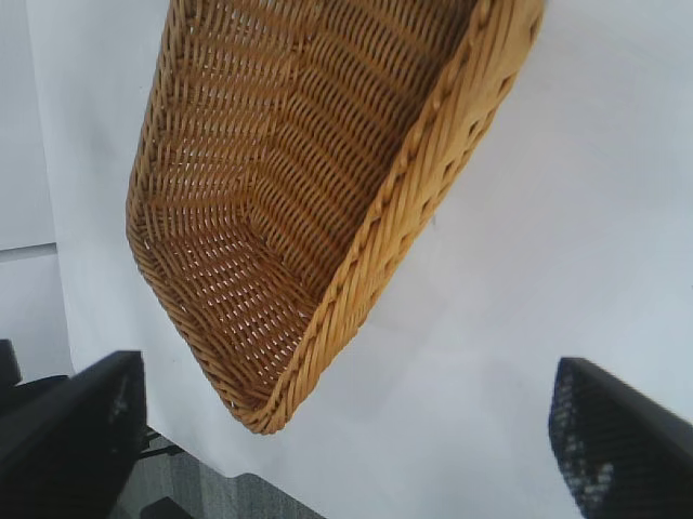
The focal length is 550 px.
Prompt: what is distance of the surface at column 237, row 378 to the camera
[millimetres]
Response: About 314 millimetres.

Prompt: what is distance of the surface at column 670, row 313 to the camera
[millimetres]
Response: About 231 millimetres.

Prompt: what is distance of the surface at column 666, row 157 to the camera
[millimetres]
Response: About 225 millimetres.

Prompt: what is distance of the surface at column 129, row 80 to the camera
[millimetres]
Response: About 501 millimetres.

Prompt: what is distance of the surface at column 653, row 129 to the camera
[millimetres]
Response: About 228 millimetres.

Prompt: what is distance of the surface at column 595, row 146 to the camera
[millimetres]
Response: About 243 millimetres.

